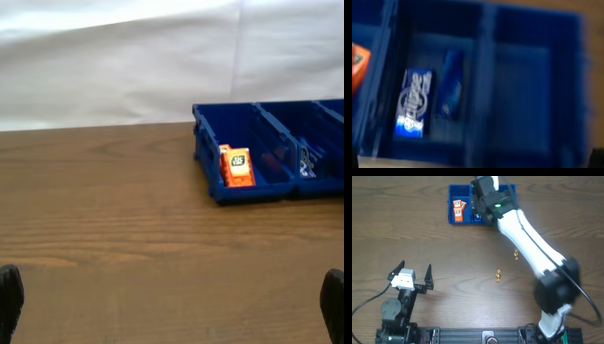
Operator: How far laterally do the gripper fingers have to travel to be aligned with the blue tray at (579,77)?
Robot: Right 0.098 m
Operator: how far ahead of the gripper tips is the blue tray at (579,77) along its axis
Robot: Around 0.137 m
